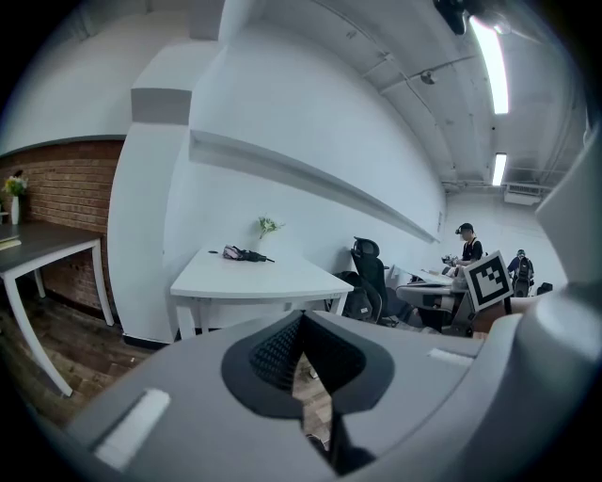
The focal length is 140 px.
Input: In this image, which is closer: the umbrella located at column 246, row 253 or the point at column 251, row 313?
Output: The umbrella located at column 246, row 253.
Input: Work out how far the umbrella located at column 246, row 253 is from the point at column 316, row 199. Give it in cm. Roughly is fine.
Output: 75 cm.
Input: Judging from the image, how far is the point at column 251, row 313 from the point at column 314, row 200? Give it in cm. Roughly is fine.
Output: 110 cm.
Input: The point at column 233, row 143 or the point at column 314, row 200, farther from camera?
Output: The point at column 314, row 200.
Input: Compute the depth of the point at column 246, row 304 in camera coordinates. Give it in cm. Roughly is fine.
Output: 49 cm.
